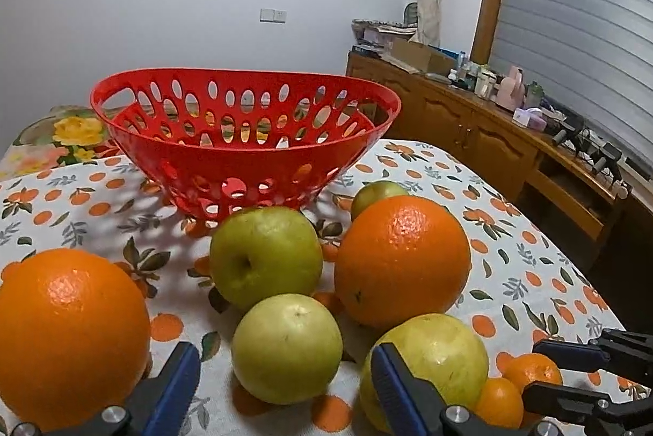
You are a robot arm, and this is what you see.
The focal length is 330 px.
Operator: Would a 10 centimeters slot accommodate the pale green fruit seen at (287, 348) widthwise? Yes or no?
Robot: Yes.
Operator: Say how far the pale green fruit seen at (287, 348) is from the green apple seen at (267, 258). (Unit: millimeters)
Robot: 47 millimeters.
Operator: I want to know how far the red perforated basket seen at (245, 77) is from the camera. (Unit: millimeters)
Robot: 324 millimeters.
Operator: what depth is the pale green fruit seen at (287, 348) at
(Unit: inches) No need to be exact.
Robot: 5 inches.
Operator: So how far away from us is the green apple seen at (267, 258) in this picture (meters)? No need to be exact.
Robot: 0.16 meters.
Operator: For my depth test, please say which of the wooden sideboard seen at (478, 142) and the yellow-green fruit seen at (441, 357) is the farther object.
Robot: The wooden sideboard.
